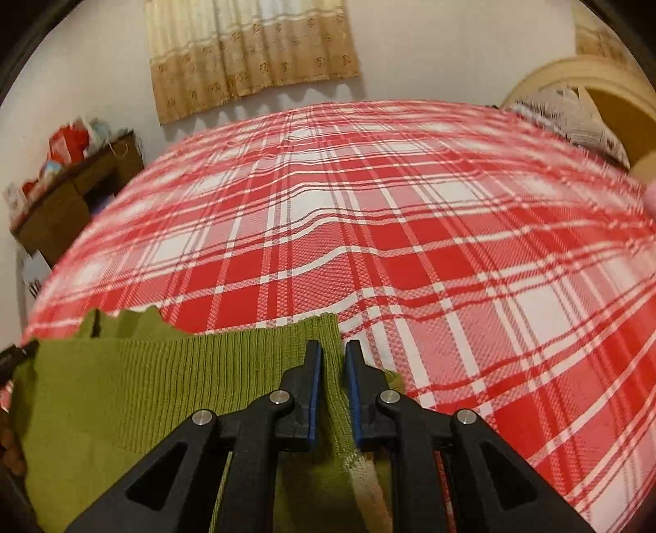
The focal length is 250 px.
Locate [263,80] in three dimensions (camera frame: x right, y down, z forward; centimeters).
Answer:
(-41.3, -125.6, 116.2)

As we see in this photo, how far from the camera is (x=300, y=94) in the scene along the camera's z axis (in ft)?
4.330

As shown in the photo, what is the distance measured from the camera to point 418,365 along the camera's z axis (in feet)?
0.374

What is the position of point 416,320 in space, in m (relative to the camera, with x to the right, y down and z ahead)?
(0.048, 0.022, 0.134)

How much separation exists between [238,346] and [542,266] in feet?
0.730

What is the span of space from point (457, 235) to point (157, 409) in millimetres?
237

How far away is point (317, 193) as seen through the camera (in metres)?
0.246

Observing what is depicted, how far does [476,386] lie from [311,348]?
84 mm

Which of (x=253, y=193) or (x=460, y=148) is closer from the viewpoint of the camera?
(x=253, y=193)

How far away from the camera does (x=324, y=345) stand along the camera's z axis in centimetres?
11.8

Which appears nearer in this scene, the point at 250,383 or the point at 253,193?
the point at 250,383

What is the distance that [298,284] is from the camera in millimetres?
163

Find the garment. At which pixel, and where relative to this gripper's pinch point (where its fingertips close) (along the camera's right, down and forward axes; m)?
[172, 386], offset (-0.087, 0.021, -0.020)

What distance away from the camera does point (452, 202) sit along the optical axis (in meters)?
0.215

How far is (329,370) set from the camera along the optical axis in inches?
4.34

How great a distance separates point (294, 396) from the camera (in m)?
0.076

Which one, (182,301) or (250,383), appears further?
(182,301)
